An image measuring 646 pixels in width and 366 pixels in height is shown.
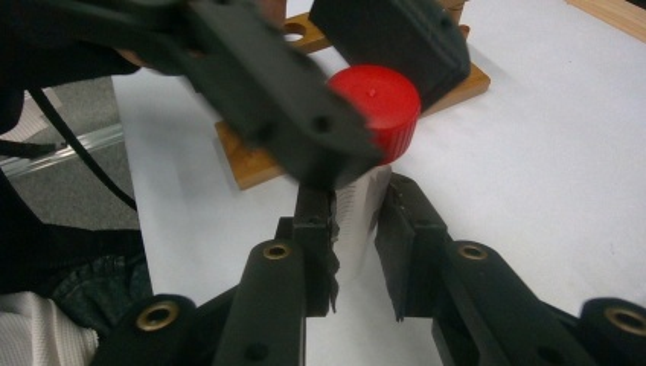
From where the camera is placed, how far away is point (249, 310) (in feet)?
0.18

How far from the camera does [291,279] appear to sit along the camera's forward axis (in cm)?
6.3

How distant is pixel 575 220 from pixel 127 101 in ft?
1.31

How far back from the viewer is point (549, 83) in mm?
309

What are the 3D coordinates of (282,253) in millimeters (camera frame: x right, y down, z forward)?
(-9, 16, 73)

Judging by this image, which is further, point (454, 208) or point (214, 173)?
point (214, 173)

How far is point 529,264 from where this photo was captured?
0.21m

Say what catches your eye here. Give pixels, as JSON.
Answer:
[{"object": "cap", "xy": [378, 107]}]

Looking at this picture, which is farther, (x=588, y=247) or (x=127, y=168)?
(x=127, y=168)

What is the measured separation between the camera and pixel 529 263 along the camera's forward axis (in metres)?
0.22

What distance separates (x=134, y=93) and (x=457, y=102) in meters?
0.32

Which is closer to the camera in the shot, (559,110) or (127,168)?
(559,110)

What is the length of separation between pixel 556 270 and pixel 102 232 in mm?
392

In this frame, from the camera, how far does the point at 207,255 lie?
0.754 feet

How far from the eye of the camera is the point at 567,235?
0.22 metres

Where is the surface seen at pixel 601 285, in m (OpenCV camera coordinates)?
(0.174, 0.064, 0.205)

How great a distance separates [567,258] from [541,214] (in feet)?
0.11

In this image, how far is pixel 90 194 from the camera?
105.2 cm
